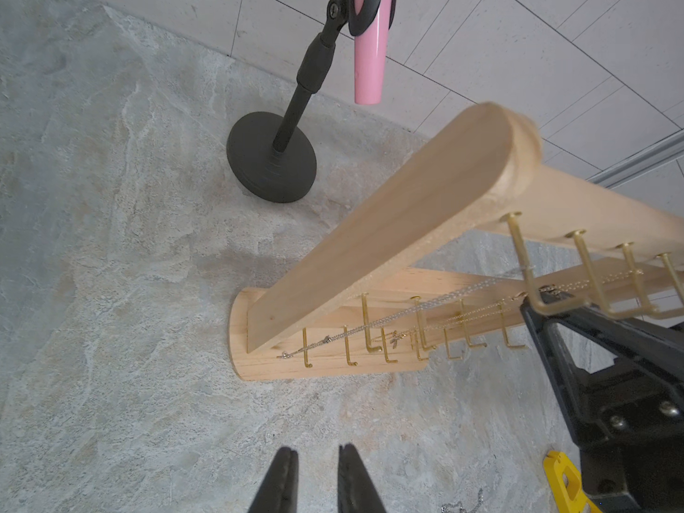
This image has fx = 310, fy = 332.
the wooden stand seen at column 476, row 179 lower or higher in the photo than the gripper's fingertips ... higher
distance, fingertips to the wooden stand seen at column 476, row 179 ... 86 millimeters
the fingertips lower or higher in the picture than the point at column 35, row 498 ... higher
